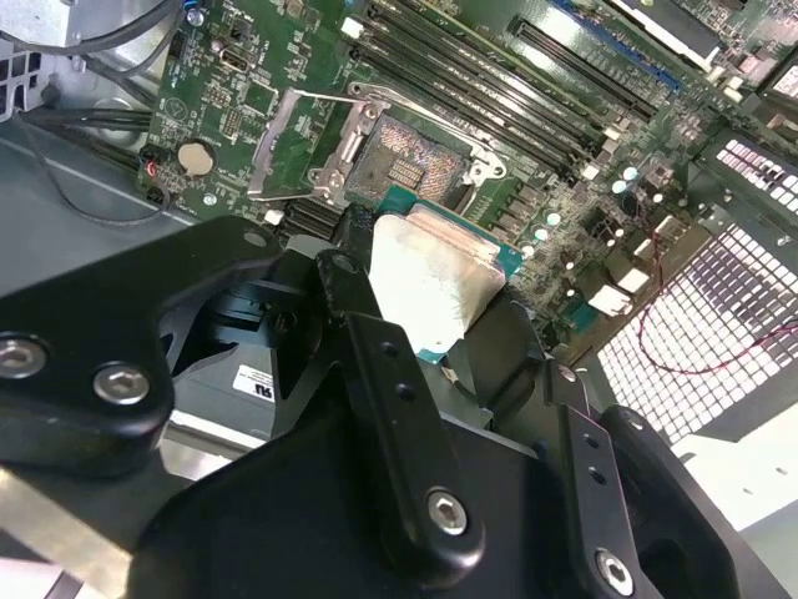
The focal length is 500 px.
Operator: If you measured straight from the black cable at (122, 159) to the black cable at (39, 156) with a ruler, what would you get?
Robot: roughly 0.045 m
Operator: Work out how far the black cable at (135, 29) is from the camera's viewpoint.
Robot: roughly 0.208 m
